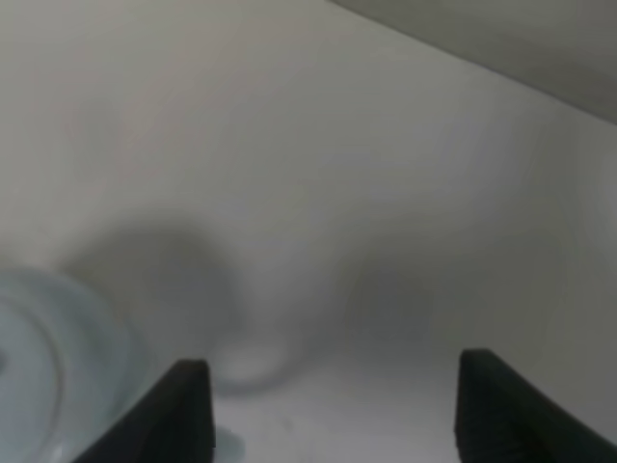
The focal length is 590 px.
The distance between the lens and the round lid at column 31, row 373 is 200 mm.
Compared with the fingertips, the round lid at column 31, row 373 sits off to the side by 95 mm left.
